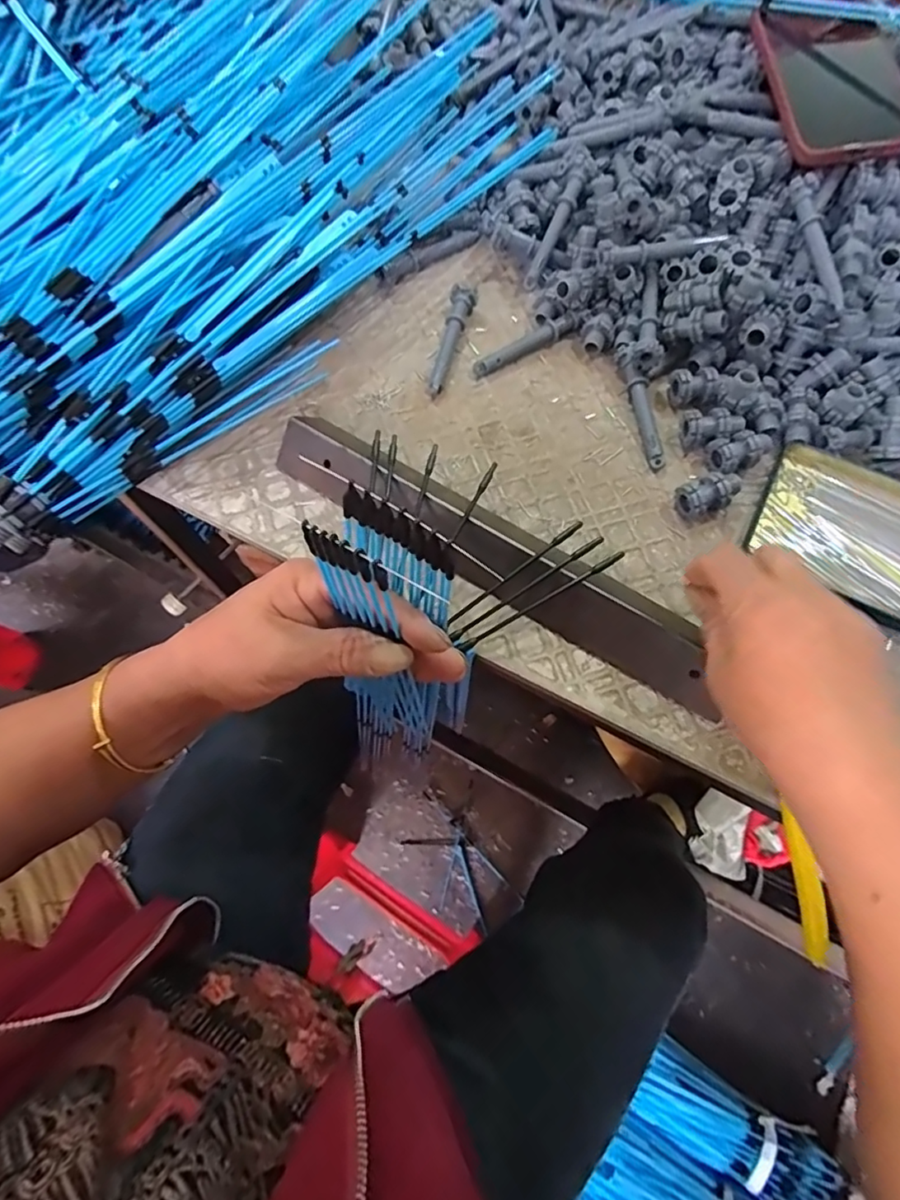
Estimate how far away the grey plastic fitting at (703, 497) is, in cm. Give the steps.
Edge pixels: (674, 507), (742, 486)
True size ≈ 4.4 cm
Size in the image = √((742 − 674)² + (507 − 486)²) = 71 px
Focal length ≈ 570 px
Distance from the camera = focal length × true size ÷ size in the image = 570 × 4.4 ÷ 71 = 35.3 cm
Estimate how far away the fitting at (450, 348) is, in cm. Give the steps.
Edge pixels: (465, 285), (435, 398)
True size ≈ 8.5 cm
Size in the image = √((465 − 435)² + (398 − 285)²) = 117 px
Distance from the camera = focal length × true size ÷ size in the image = 570 × 8.5 ÷ 117 = 41.4 cm
